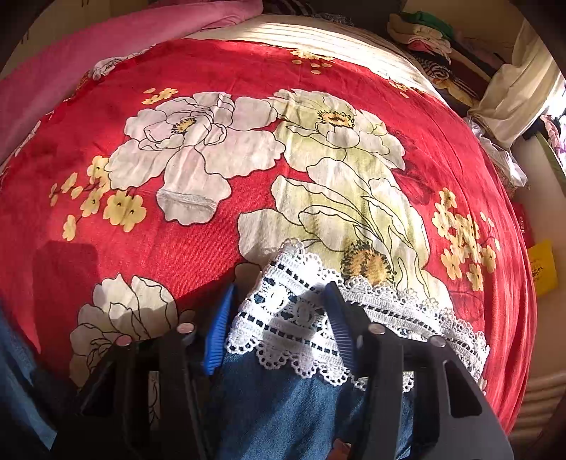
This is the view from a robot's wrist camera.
Of the point at (348, 65) and the point at (400, 309), the one farther from the camera is the point at (348, 65).
Comparing the point at (370, 217) with the point at (294, 416), the object at greater depth is the point at (370, 217).
The point at (117, 326) lies at roughly 0.09m from the camera.
In this image, the depth of the point at (396, 94) is roughly 0.28m.
The estimated depth of the point at (136, 285) from the camera is 0.11m.
